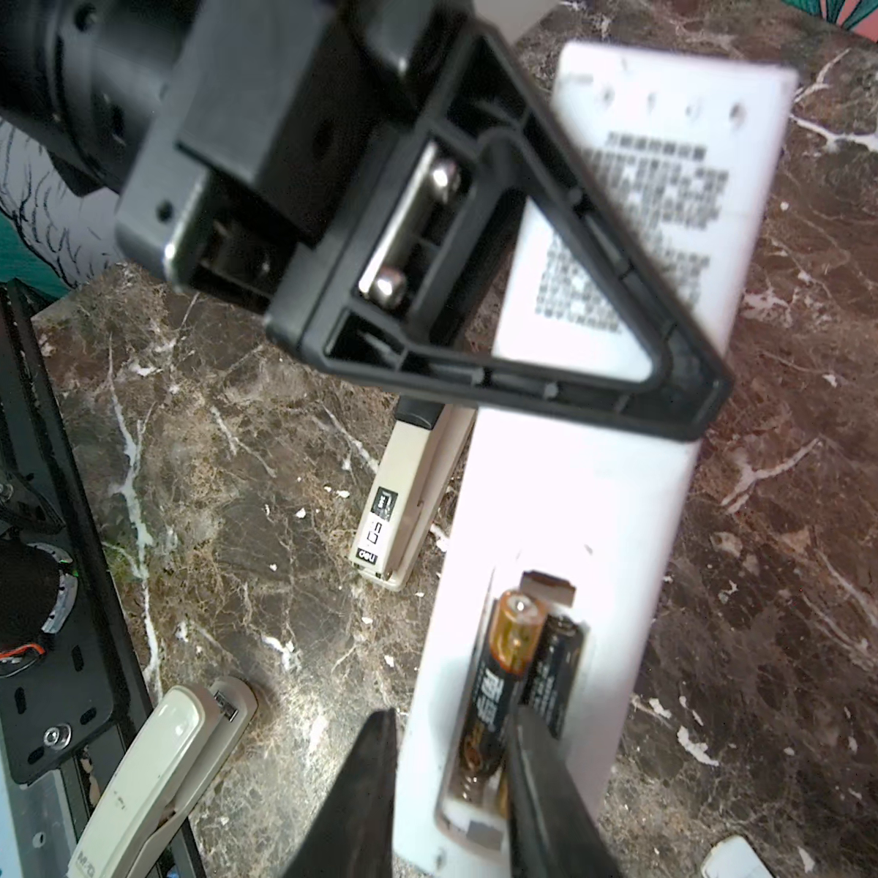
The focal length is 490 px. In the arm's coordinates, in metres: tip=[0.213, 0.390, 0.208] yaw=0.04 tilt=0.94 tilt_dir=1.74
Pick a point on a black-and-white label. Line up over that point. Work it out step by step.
Black-and-white label: at (383, 503)
Going straight down, the gripper lands at: (458, 733)
Offset right in the image ≈ -0.060 m
Offset up in the image ≈ 0.105 m
Image right, in the arm's axes = (cos(yaw), sin(yaw)) = (cos(0.04), sin(0.04)) = (0.999, 0.040)
Image up, in the arm's axes = (-sin(yaw), cos(yaw)) = (-0.040, 0.999)
Move = offset right × image right + offset up × image up = -0.060 × (0.999, 0.040) + 0.105 × (-0.040, 0.999) = (-0.064, 0.102) m
Goal = tip + move = (0.213, 0.390) + (-0.064, 0.102) = (0.149, 0.492) m
Distance to move = √((-0.064)² + 0.102²) = 0.120 m
Lined up before moving (within 0.02 m)? 0.120 ≥ 0.02, so no
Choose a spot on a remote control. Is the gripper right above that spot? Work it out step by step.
Remote control: at (586, 494)
Going straight down, the gripper lands at: (458, 733)
Offset right in the image ≈ 0.032 m
Offset up in the image ≈ 0.044 m
Image right, in the arm's axes = (cos(yaw), sin(yaw)) = (cos(0.04), sin(0.04)) = (0.999, 0.040)
Image up, in the arm's axes = (-sin(yaw), cos(yaw)) = (-0.040, 0.999)
Move = offset right × image right + offset up × image up = 0.032 × (0.999, 0.040) + 0.044 × (-0.040, 0.999) = (0.030, 0.045) m
Goal = tip + move = (0.213, 0.390) + (0.030, 0.045) = (0.243, 0.435) m
Distance to move = √(0.030² + 0.045²) = 0.054 m
Lined up (within 0.02 m)? 0.054 ≥ 0.02, so no
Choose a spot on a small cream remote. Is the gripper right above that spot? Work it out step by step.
Small cream remote: at (162, 767)
Going straight down, the gripper lands at: (458, 733)
Offset right in the image ≈ -0.170 m
Offset up in the image ≈ -0.017 m
Image right, in the arm's axes = (cos(yaw), sin(yaw)) = (cos(0.04), sin(0.04)) = (0.999, 0.040)
Image up, in the arm's axes = (-sin(yaw), cos(yaw)) = (-0.040, 0.999)
Move = offset right × image right + offset up × image up = -0.170 × (0.999, 0.040) + (-0.017) × (-0.040, 0.999) = (-0.169, -0.024) m
Goal = tip + move = (0.213, 0.390) + (-0.169, -0.024) = (0.044, 0.366) m
Distance to move = √((-0.169)² + (-0.024)²) = 0.171 m
Lined up (within 0.02 m)? 0.171 ≥ 0.02, so no
